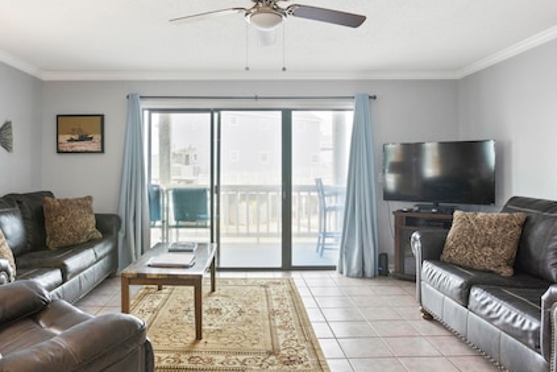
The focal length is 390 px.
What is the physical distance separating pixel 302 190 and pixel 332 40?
2.00 meters

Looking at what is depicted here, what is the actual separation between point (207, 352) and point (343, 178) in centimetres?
290

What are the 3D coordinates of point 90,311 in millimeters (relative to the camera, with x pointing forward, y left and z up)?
(3255, 1616, -1074)

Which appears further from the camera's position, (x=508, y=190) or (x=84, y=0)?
(x=508, y=190)

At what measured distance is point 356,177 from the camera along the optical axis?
472cm

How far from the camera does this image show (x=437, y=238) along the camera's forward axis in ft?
11.4

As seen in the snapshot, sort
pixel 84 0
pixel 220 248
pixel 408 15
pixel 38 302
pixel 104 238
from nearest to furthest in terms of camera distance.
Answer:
1. pixel 38 302
2. pixel 84 0
3. pixel 408 15
4. pixel 104 238
5. pixel 220 248

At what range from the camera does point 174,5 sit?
105 inches

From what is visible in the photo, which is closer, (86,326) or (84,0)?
(86,326)

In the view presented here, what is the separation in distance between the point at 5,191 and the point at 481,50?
5.05 meters

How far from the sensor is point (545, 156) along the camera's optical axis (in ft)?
11.9

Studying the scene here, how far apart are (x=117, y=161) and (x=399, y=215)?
10.9 feet

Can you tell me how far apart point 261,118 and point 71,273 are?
273 cm

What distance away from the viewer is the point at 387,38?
3.59 m

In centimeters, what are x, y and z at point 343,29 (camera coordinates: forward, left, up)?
(328, -53, 130)

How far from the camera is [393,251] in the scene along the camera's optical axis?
4925 millimetres

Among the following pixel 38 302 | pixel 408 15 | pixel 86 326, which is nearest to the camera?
pixel 86 326

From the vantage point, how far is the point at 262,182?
193 inches

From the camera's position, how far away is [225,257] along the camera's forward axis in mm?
4919

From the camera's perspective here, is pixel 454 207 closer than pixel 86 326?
No

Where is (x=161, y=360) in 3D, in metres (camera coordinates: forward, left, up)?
(2.52, 0.77, -1.13)

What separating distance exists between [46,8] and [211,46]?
143 cm

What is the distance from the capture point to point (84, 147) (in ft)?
14.8
